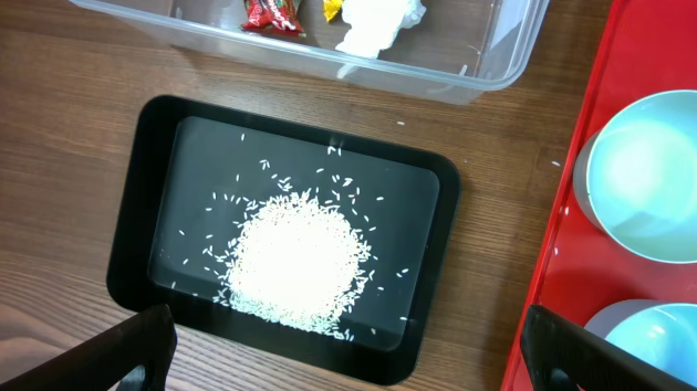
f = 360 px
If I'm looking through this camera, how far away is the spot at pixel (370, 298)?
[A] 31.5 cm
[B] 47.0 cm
A
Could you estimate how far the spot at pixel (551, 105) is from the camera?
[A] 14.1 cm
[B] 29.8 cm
B
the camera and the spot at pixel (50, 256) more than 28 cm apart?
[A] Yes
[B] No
A
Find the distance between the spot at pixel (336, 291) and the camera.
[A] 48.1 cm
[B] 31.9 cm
B
